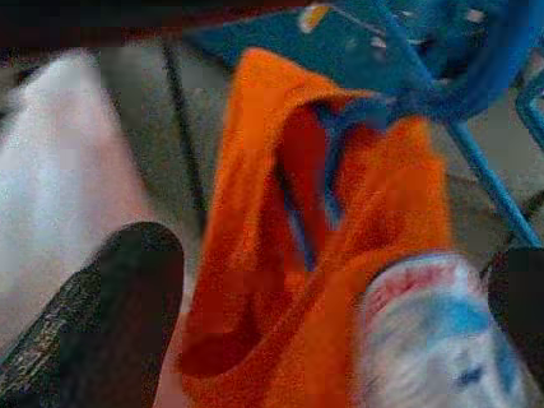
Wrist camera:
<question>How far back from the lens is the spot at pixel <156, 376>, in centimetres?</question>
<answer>9.1 cm</answer>
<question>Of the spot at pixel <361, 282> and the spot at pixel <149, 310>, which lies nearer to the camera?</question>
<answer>The spot at pixel <149, 310></answer>
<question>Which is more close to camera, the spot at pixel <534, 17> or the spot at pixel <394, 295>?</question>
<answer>The spot at pixel <534, 17></answer>
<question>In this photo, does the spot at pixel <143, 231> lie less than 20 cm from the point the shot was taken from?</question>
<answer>Yes</answer>
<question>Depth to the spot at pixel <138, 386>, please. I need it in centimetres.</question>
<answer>8.1 cm</answer>
